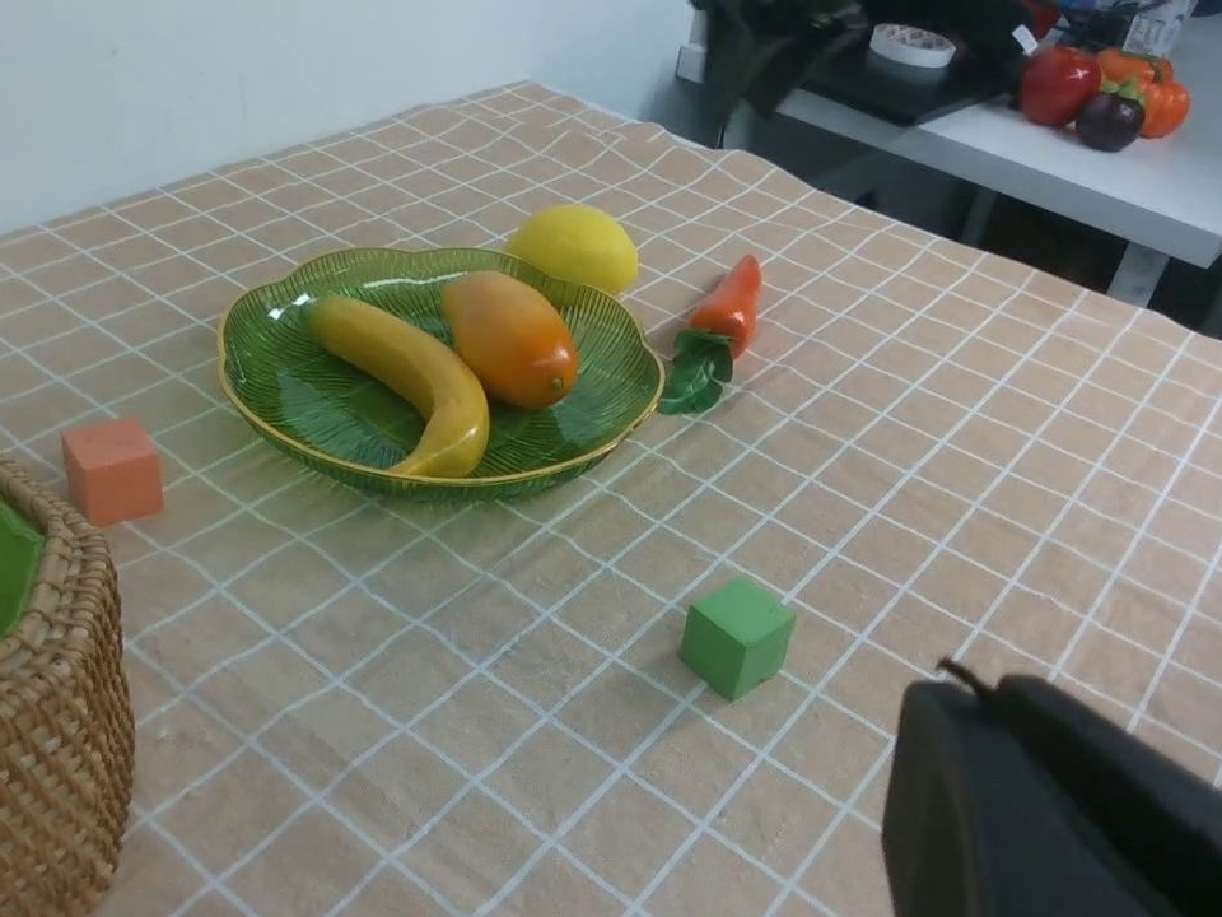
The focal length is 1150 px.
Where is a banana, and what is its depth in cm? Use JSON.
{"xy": [360, 333], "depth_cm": 66.0}
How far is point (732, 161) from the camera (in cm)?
108.8
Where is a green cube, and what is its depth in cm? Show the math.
Pixel: (740, 622)
Edges: (700, 600), (774, 674)
Span in the image = √((774 − 700)² + (674 − 600)²) = 105 px
Physical span ≈ 5.1 cm
Distance = focal length × physical span ÷ span in the image = 1150 × 5.1 ÷ 105 = 55.9 cm
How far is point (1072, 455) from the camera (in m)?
0.733
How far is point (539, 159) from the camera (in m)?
1.038
